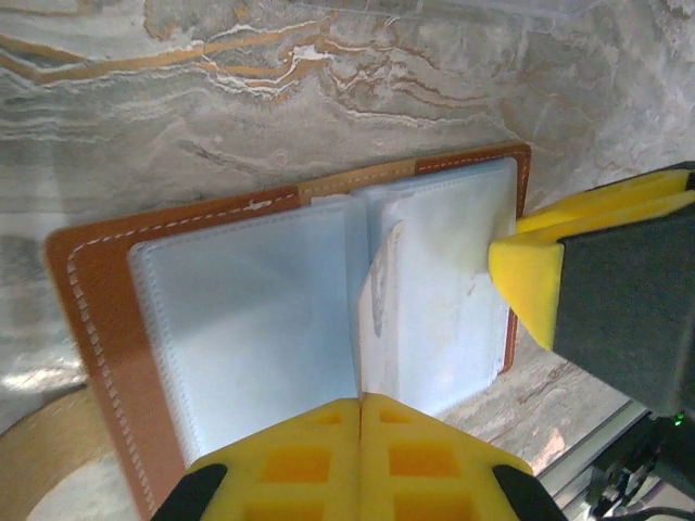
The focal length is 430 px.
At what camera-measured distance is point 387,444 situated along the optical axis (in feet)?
0.228

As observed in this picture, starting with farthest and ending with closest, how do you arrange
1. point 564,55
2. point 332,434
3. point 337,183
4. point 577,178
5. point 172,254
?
point 577,178, point 564,55, point 337,183, point 172,254, point 332,434

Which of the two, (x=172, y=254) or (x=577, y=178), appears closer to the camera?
(x=172, y=254)

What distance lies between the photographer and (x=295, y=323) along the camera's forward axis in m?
0.127

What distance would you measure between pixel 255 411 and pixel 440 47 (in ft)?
0.408

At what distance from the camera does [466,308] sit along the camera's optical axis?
164mm

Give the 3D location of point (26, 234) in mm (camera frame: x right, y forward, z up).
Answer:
(-68, 88, 5)

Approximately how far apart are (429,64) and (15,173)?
0.360 feet

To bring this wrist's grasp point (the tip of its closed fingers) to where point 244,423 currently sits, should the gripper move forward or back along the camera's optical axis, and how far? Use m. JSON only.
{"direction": "forward", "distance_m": 0.035}

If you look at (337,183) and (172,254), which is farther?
(337,183)

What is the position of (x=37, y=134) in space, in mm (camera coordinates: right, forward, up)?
(-62, 83, 25)

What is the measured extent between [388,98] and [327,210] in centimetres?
3.8

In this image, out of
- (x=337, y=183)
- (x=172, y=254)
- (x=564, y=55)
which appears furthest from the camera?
(x=564, y=55)

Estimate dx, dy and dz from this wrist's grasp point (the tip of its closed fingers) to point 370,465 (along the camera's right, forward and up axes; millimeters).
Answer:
(1, -30, 5)

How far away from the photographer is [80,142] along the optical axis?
88 mm

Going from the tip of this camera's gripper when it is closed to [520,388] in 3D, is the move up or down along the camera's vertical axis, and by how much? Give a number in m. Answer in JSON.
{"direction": "down", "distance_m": 0.034}

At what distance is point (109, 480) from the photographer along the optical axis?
0.379 ft

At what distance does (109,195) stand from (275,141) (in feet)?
0.136

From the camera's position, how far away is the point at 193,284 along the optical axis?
0.351ft

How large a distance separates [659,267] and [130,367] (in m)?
0.134

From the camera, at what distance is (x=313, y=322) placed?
0.427 feet

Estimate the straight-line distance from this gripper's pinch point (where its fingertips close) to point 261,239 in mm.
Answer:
52

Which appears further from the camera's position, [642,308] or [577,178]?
[577,178]

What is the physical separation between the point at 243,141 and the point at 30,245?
0.052 meters

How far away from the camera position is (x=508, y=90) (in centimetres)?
15.2

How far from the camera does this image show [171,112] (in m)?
0.095

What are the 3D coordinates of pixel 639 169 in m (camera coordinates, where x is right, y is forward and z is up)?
(0.152, 0.224, 0.049)
